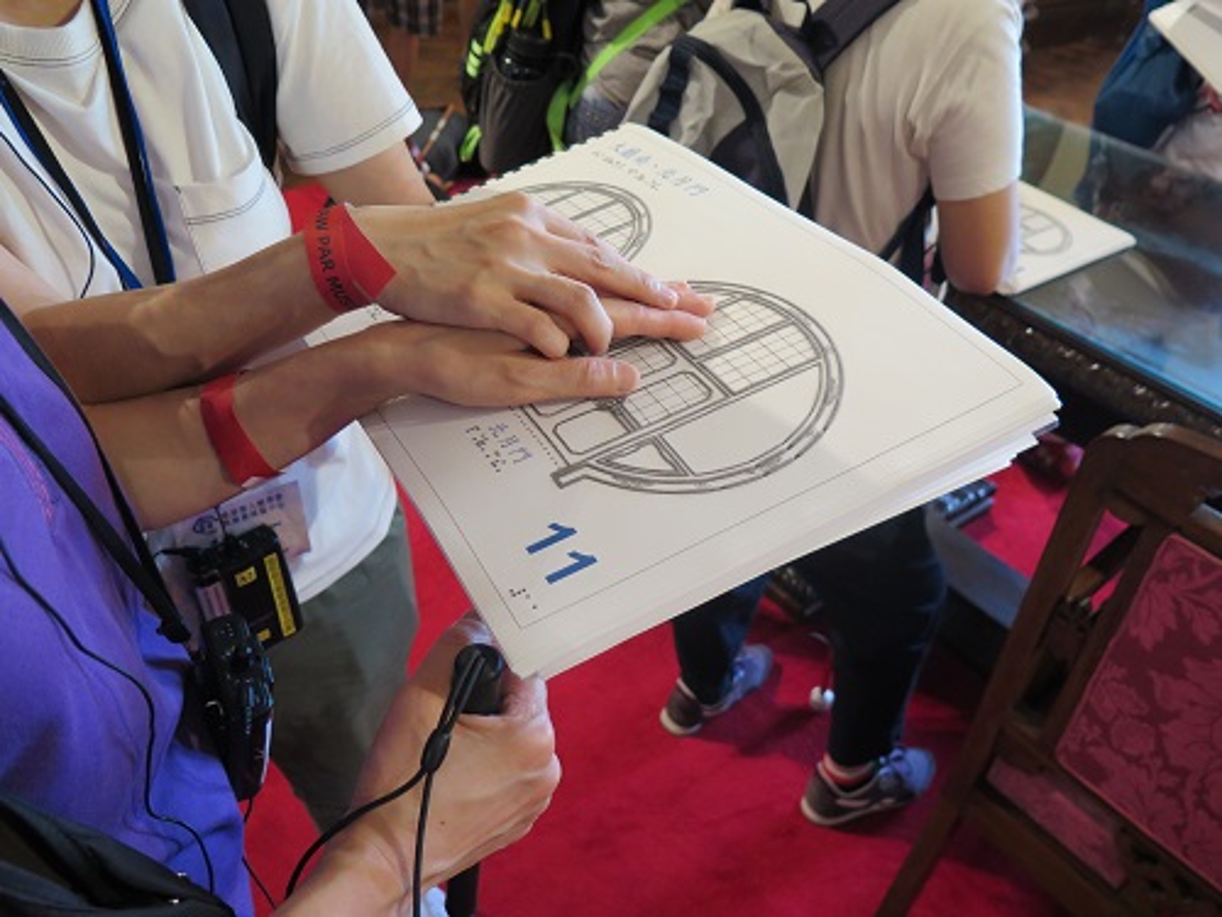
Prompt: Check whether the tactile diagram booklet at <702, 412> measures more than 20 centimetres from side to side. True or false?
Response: true

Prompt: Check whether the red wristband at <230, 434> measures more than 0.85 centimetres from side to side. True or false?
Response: true

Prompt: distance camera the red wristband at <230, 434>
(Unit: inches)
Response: ~36.7 inches

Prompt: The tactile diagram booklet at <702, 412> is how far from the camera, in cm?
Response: ~90.4 centimetres

